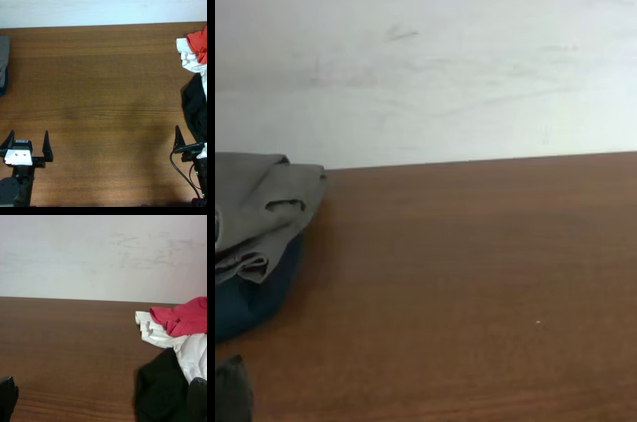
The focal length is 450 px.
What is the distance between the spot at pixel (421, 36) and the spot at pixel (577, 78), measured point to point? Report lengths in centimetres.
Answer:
Roughly 20.6 centimetres in a straight line.
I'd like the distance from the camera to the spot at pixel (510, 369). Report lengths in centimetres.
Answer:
Roughly 30.6 centimetres.
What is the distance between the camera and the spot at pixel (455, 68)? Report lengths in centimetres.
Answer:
Around 56.9 centimetres.
